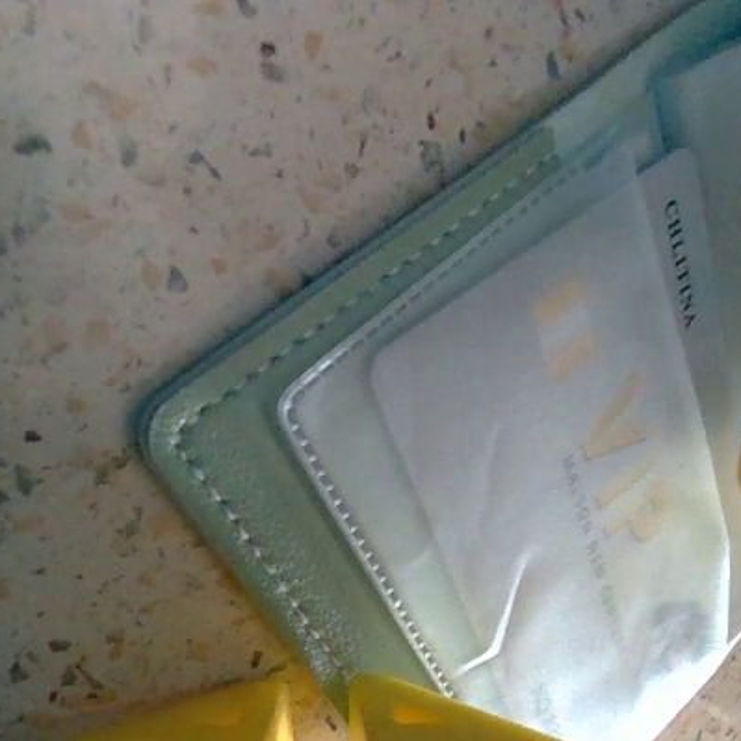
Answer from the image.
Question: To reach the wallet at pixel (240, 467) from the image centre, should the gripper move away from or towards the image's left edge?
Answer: towards

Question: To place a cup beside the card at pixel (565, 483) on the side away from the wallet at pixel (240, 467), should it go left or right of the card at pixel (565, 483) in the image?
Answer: right

